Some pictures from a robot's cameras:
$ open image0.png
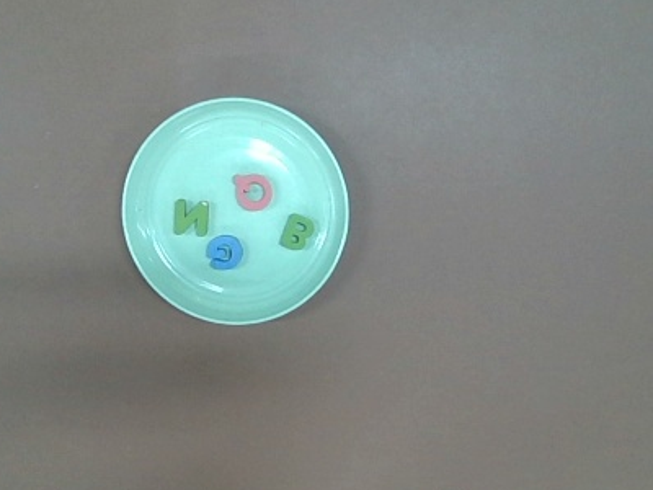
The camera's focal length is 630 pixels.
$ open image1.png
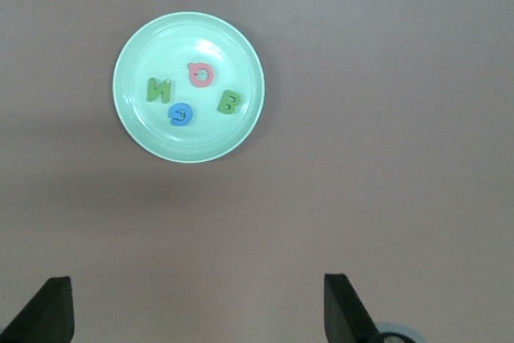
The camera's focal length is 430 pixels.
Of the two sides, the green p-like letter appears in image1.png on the left.
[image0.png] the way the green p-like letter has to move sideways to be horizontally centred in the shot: right.
